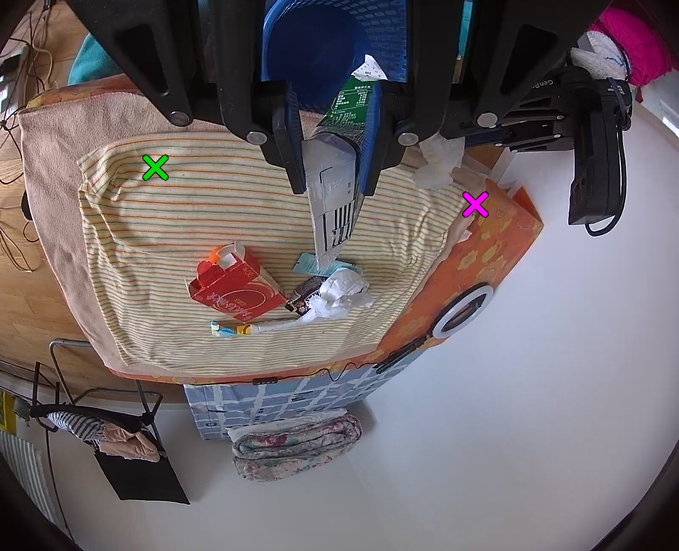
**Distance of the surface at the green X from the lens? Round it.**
roughly 19 cm

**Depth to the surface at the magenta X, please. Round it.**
roughly 41 cm

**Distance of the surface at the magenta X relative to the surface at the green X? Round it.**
roughly 47 cm

